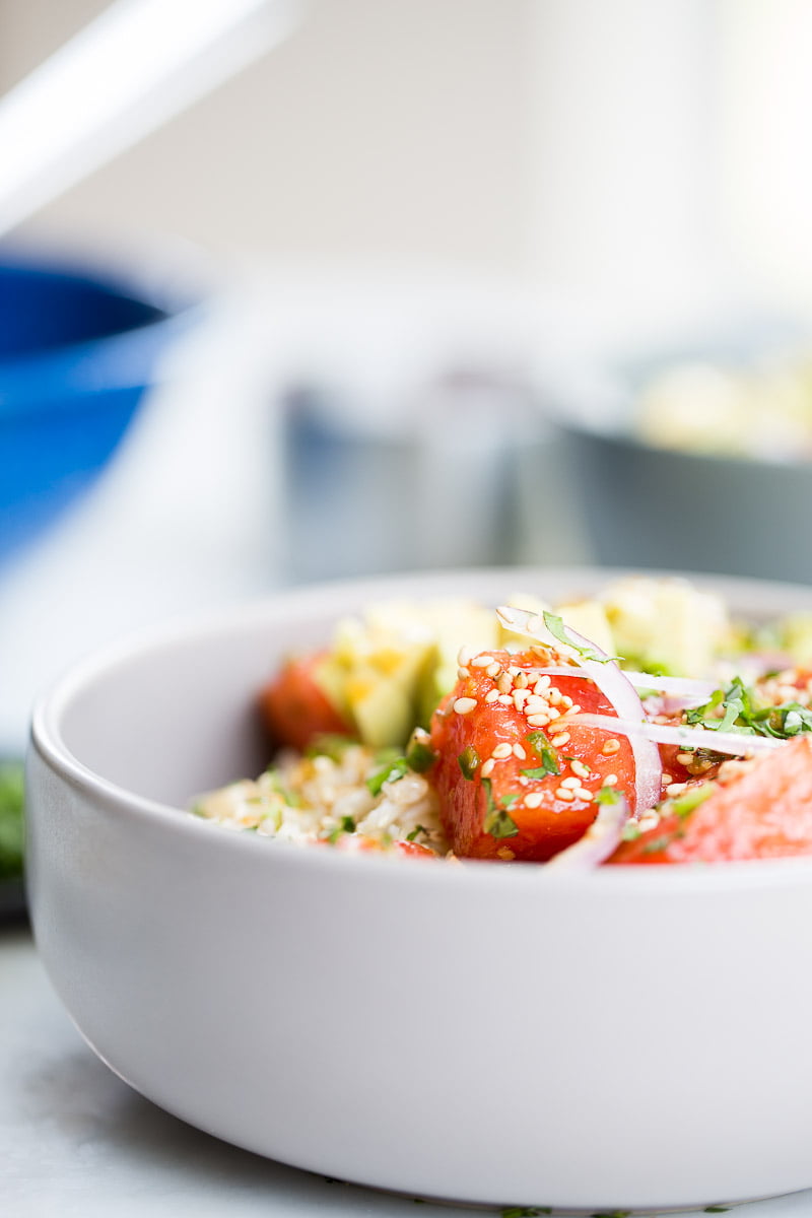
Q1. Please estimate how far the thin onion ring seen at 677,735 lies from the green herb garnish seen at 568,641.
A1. 2.7 cm.

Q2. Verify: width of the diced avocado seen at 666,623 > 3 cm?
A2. No.

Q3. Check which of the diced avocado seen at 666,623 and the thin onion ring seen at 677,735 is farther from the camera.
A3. The diced avocado.

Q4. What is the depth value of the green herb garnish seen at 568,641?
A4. 36.1 cm.

